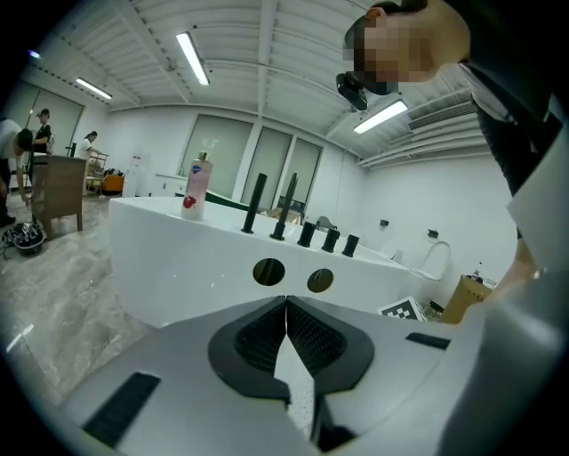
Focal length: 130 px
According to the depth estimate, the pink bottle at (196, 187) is 0.35 metres from the camera.
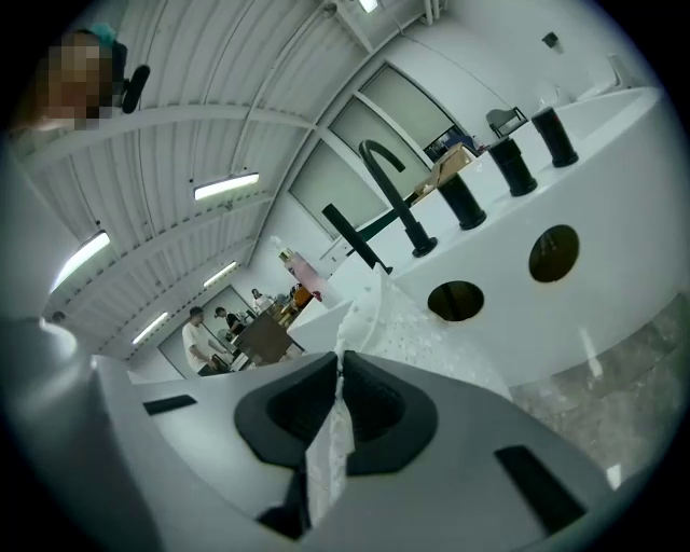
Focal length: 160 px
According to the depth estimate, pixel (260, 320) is 1.88 metres from the camera.
